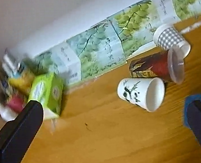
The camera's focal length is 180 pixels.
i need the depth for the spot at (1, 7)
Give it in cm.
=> 42.5 centimeters
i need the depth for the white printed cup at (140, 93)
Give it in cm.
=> 33.1 centimeters
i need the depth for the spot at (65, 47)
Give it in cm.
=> 55.5 centimeters
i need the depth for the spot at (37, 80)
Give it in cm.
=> 53.3 centimeters
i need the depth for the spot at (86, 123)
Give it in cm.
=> 43.1 centimeters
